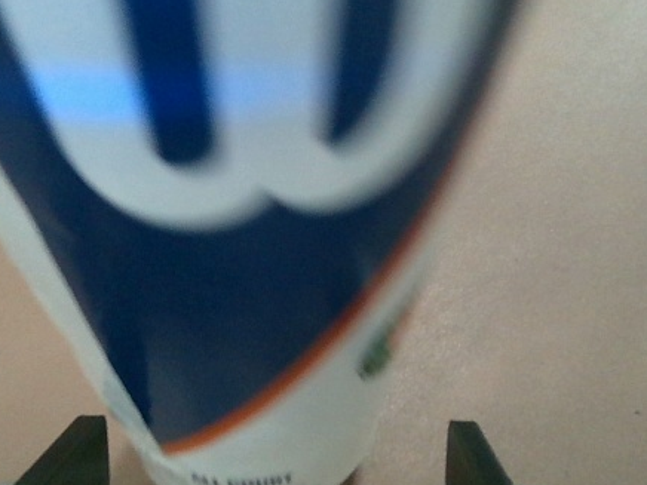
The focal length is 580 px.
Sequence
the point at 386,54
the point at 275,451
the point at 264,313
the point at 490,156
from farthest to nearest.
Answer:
the point at 490,156
the point at 275,451
the point at 264,313
the point at 386,54

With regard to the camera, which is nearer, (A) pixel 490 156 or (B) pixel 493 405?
(B) pixel 493 405

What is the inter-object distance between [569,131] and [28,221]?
282 millimetres

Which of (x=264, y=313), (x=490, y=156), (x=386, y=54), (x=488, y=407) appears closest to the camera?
(x=386, y=54)

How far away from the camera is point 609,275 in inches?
9.67

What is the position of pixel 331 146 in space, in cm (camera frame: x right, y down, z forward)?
(0.1, -1.2, 7.4)

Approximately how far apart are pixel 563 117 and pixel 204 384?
0.877 feet

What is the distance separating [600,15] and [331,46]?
0.365 m

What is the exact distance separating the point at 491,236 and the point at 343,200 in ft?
0.623

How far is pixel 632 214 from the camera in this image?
0.873 ft

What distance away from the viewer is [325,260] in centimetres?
8.6

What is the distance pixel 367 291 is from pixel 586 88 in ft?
0.919

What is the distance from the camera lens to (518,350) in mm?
223

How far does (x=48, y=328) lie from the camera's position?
0.222 m

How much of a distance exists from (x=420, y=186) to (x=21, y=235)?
59mm

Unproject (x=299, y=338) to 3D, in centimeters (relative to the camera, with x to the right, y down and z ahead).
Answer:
(-0.4, 1.6, 9.7)

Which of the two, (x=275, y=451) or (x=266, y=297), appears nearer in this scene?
(x=266, y=297)

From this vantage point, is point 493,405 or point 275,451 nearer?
point 275,451

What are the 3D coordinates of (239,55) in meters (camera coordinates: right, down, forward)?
(-0.010, -0.021, 0.065)

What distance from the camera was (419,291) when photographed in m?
0.237

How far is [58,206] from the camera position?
7.6 centimetres

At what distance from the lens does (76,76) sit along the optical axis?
65 mm

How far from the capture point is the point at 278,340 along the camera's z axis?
0.312 ft
